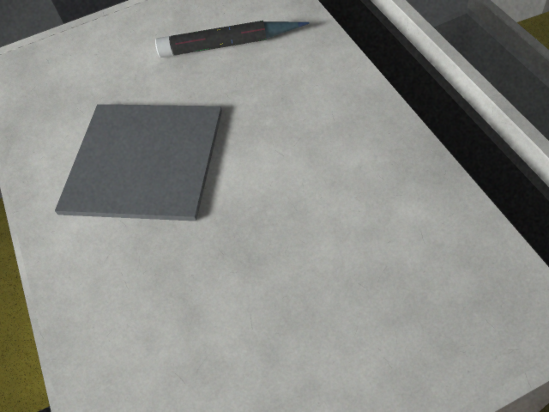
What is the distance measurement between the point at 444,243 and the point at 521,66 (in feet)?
1.31

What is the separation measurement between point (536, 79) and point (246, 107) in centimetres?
38.9

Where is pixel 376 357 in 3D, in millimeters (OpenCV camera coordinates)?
(58, 86, 319)

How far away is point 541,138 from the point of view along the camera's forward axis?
1.323 feet

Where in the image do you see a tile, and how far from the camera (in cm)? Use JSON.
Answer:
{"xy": [142, 162], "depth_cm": 41.3}

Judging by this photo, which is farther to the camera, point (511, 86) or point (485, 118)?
point (511, 86)

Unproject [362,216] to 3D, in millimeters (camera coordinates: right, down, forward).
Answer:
(58, 7, 372)

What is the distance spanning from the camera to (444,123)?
493mm

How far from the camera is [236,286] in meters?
0.35

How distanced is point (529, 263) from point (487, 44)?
44.5cm

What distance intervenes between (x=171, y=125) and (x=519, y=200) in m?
0.28

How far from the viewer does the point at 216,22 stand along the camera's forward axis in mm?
499

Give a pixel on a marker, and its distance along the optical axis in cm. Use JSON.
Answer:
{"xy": [222, 37], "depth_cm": 46.7}

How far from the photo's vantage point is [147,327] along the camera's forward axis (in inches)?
13.63

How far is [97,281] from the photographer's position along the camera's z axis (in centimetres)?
36.8

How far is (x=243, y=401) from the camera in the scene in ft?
1.03

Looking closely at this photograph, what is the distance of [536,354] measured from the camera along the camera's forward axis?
0.31 metres
